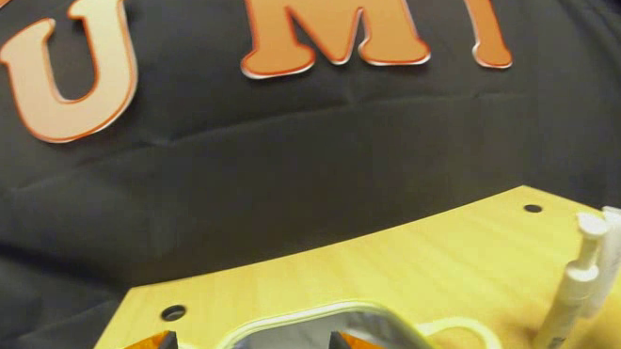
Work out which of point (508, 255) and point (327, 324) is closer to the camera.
The closer one is point (327, 324).
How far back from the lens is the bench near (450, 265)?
Looks like 0.497 m.
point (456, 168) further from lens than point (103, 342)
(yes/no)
yes
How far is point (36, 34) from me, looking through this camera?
0.323 m, roughly.
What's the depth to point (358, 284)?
About 0.495 m.
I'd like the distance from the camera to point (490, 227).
Maybe 0.601 m.
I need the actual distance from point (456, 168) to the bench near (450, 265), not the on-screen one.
Looks like 0.260 m.
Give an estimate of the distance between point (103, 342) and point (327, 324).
It comes to 0.404 m.
